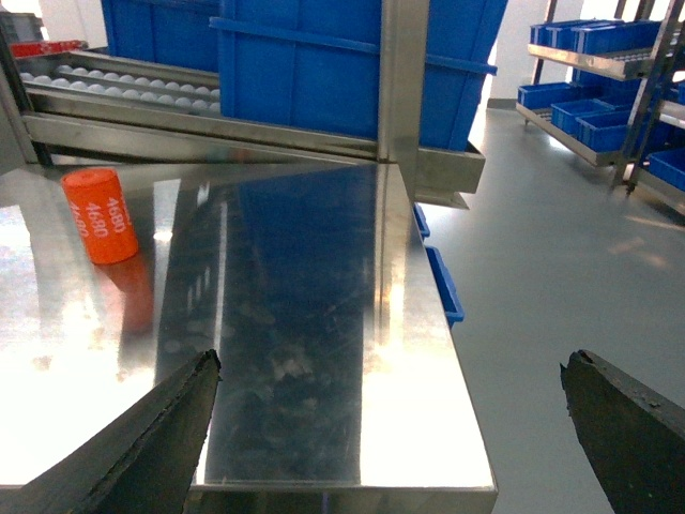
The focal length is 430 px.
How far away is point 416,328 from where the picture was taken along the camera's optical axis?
34.2cm

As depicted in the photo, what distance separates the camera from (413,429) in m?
0.257

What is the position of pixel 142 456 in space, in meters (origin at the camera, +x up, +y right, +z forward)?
(-0.033, -0.036, 0.073)

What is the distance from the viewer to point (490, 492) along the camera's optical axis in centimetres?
22.9

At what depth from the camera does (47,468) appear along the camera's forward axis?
233mm

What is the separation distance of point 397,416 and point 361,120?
2.020 feet

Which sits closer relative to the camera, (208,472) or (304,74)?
(208,472)

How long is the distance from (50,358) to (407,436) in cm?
25.9

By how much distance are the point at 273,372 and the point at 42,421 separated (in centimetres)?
14.2

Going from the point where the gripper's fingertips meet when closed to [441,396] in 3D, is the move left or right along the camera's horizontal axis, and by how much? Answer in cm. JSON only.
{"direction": "right", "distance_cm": 5.1}

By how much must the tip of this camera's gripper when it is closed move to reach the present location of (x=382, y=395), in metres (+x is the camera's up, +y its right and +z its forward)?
(-0.062, 0.012, 0.178)

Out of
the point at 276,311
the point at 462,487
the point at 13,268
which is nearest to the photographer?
the point at 462,487

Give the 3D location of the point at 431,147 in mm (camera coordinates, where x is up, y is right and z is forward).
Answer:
(220, 151, 786)

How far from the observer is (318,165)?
70.8 cm

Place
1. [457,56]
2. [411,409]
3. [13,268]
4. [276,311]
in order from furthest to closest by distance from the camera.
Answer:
[457,56] → [13,268] → [276,311] → [411,409]

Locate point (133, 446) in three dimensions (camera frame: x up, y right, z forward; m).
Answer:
(-0.030, -0.036, 0.071)

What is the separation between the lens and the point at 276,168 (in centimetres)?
69.7

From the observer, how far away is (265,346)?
321 millimetres

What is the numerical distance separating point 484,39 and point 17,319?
735 millimetres

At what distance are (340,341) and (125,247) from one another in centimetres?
25.3

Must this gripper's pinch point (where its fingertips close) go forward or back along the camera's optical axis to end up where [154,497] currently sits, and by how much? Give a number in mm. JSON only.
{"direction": "back", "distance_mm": 24}

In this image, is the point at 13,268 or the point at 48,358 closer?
the point at 48,358

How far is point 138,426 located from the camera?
0.245 ft

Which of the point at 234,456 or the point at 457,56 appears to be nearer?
the point at 234,456

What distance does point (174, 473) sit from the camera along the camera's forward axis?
0.272ft

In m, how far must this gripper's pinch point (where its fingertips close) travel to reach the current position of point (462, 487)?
0.167
